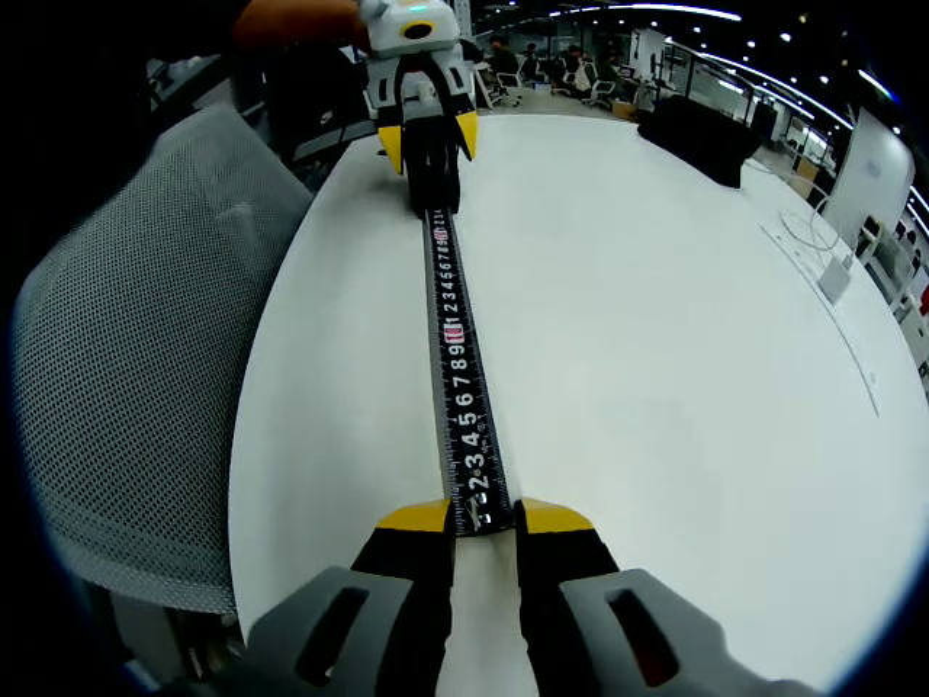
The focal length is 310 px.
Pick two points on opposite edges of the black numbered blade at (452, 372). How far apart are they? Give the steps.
Actual size: about 2.4 cm
Edges: (434, 376), (481, 366)
Apparent size = sqrt((481 - 434)^2 + (376 - 366)^2) = 48 px
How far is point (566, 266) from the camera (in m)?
0.210
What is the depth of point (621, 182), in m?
0.294
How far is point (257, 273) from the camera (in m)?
0.235
